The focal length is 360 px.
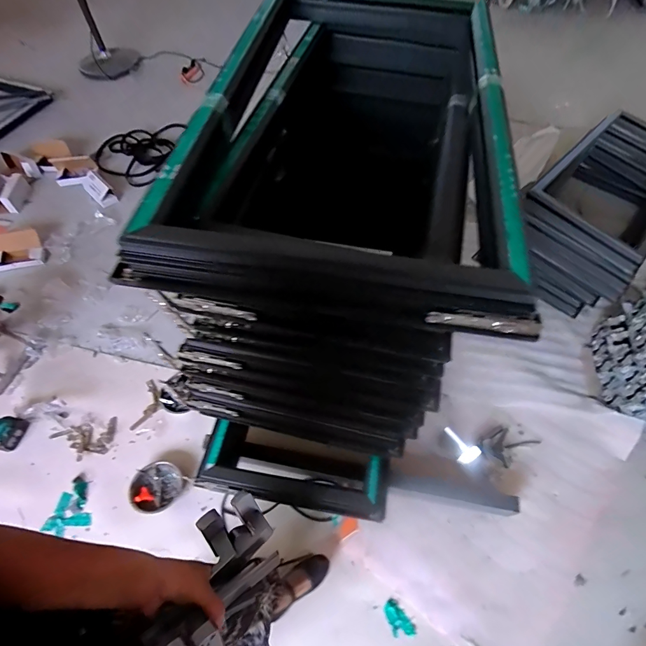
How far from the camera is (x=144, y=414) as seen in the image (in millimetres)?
1447

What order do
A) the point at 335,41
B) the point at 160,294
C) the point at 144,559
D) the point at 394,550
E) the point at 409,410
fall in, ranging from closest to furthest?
the point at 144,559 → the point at 160,294 → the point at 409,410 → the point at 335,41 → the point at 394,550

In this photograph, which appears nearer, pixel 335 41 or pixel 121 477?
pixel 335 41

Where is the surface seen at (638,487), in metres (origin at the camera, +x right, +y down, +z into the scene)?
(1.217, 0.643, 1.311)

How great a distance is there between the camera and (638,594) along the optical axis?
1.13 metres

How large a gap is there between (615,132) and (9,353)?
3.33m

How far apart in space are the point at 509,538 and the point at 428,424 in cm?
47.7

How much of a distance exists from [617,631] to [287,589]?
43.52 inches

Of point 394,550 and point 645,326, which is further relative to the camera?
point 645,326

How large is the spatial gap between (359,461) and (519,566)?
2.126 feet

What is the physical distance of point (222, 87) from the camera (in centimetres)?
69.3

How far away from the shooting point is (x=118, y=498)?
1248 millimetres

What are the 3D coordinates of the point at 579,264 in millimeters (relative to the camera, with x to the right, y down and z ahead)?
(1205, -256, 1720)

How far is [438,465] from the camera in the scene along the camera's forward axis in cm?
126.6

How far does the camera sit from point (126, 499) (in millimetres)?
1248

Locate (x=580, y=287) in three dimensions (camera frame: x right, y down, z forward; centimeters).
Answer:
(124.3, -15.3, 175.3)

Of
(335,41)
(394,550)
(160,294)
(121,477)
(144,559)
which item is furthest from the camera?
(121,477)

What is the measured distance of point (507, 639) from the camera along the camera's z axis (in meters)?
1.05

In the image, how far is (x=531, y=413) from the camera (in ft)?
4.99

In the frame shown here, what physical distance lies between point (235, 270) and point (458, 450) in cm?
120.1

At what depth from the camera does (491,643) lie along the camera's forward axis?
104.4 centimetres

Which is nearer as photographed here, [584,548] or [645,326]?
[584,548]

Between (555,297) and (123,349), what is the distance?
2075mm
